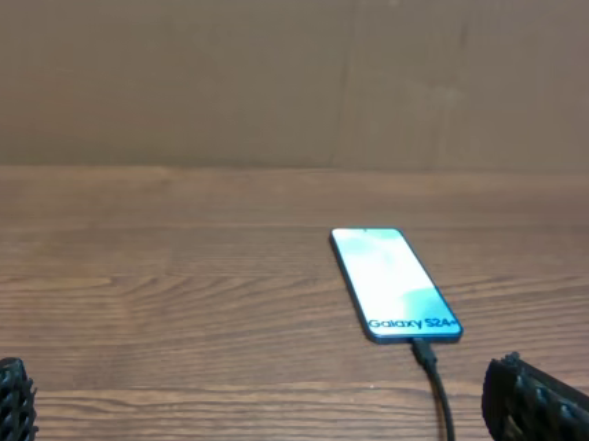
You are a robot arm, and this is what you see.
gap fingertips the phone - 12 inches
